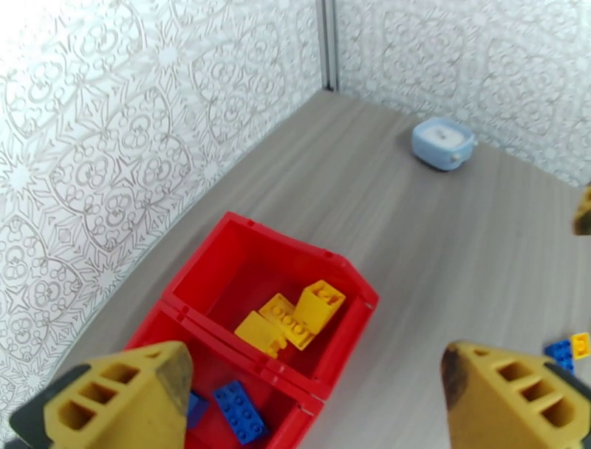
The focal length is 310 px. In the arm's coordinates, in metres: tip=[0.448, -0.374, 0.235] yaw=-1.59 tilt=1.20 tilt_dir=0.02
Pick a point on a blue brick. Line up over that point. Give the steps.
Blue brick: pixel (238, 410)
Going straight down, the gripper lands at: (330, 412)
Error right in the image ≈ -0.088 m
Error up in the image ≈ -0.004 m
Image right, in the arm's axes = (cos(yaw), sin(yaw)) = (cos(-1.59), sin(-1.59)) = (-0.019, -1.000)
Image up, in the arm's axes = (-sin(yaw), cos(yaw)) = (1.000, -0.019)
Move = error right × image right + error up × image up = -0.088 × (-0.019, -1.000) + (-0.004) × (1.000, -0.019) = (-0.002, 0.088) m
New position = tip + move = (0.448, -0.374) + (-0.002, 0.088) = (0.446, -0.286) m
Length of the move = √((-0.002)² + 0.088²) = 0.088 m
Lined up to begin with (within 0.02 m)? 0.088 ≥ 0.02, so no
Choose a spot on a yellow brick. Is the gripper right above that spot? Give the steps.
Yellow brick: pixel (278, 311)
Going straight down, the gripper lands at: (330, 412)
Error right in the image ≈ -0.053 m
Error up in the image ≈ 0.110 m
Image right, in the arm's axes = (cos(yaw), sin(yaw)) = (cos(-1.59), sin(-1.59)) = (-0.019, -1.000)
Image up, in the arm's axes = (-sin(yaw), cos(yaw)) = (1.000, -0.019)
Move = error right × image right + error up × image up = -0.053 × (-0.019, -1.000) + 0.110 × (1.000, -0.019) = (0.111, 0.051) m
New position = tip + move = (0.448, -0.374) + (0.111, 0.051) = (0.559, -0.323) m
Length of the move = √(0.111² + 0.051²) = 0.122 m
Lined up (within 0.02 m)? 0.122 ≥ 0.02, so no
